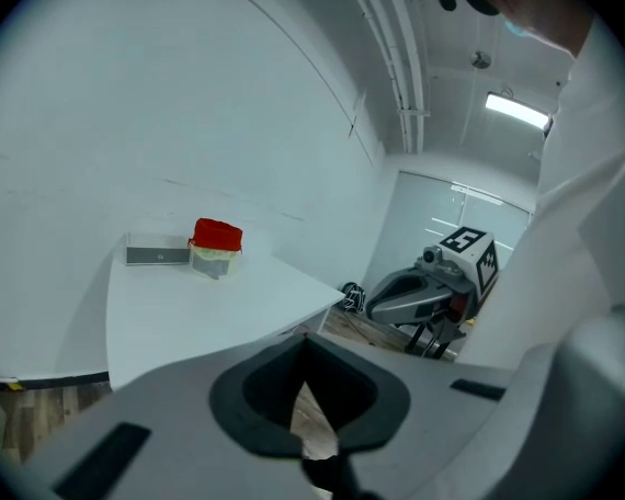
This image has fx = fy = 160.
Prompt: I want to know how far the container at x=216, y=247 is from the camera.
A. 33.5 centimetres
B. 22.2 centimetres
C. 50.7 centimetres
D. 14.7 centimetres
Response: C

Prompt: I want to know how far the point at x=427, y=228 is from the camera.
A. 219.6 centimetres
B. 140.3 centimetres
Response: A

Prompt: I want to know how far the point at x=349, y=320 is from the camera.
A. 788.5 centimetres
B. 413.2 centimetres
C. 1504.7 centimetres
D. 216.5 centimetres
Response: D

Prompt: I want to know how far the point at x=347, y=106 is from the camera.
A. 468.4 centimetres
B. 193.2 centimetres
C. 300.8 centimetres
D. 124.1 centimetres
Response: D

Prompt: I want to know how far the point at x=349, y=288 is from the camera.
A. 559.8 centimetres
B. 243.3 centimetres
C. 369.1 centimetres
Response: B

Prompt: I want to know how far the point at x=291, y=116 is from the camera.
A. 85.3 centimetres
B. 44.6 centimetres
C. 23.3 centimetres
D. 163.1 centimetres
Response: A

